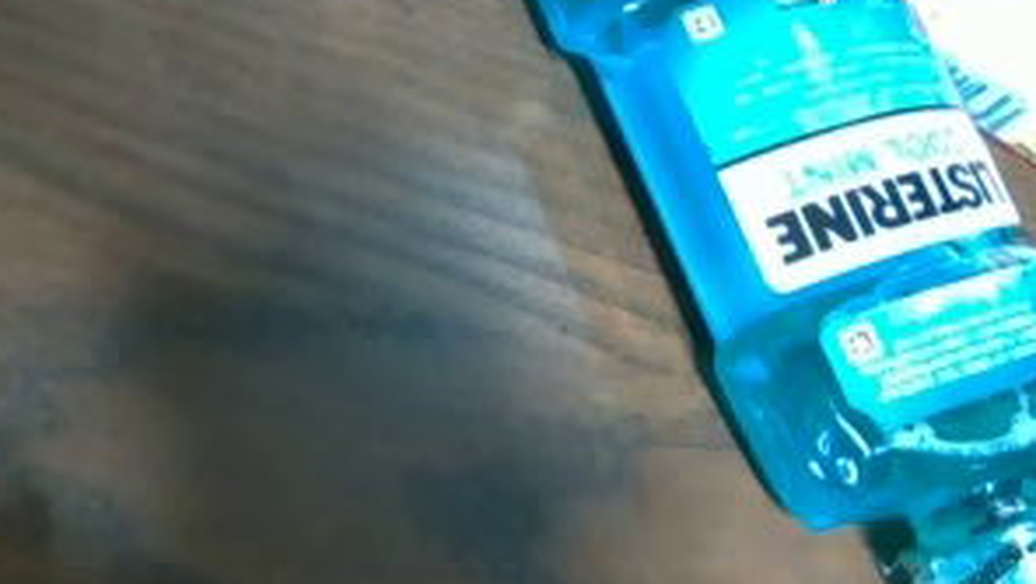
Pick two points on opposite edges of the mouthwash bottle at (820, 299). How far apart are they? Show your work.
Actual size ≈ 6.0 cm
Edges: (708, 355), (1013, 206)
Size in the image = √((1013 − 708)² + (355 − 206)²) = 339 px
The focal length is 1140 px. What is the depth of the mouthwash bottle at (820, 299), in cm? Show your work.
Distance = focal length × actual size ÷ size in the image = 1140 × 6.0 ÷ 339 = 20.2 cm
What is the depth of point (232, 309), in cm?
20.2
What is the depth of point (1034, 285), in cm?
19.3
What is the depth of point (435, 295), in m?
0.211
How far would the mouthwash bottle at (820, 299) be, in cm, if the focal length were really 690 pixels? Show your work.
Distance = focal length × actual size ÷ size in the image = 690 × 6.0 ÷ 339 = 12.2 cm
